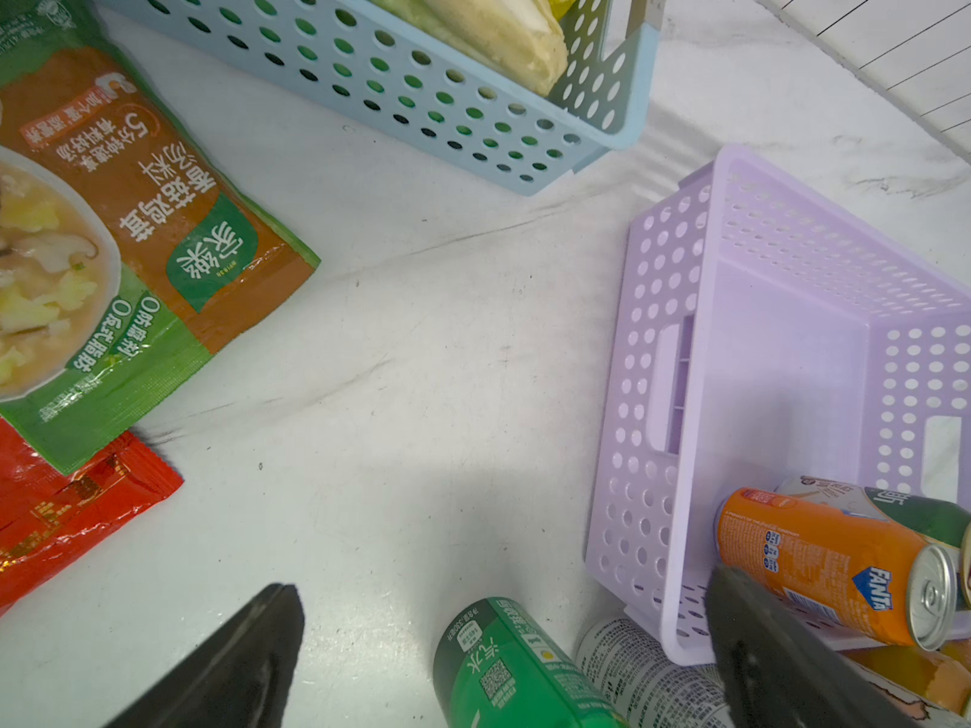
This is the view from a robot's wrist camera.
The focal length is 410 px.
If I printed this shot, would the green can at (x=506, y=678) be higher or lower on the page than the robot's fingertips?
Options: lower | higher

lower

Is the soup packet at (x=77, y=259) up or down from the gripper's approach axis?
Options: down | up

up

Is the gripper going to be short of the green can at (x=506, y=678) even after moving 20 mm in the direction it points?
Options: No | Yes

Yes

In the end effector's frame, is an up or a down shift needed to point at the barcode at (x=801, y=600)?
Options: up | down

down

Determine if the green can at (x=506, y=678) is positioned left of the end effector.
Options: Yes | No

No

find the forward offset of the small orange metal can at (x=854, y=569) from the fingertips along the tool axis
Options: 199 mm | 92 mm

92 mm

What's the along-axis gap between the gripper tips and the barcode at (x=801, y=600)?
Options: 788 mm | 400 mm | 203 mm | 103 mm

103 mm

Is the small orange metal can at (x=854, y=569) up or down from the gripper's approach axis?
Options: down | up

down

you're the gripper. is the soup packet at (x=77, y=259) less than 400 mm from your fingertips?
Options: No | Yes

Yes

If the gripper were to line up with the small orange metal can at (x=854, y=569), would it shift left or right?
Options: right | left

right

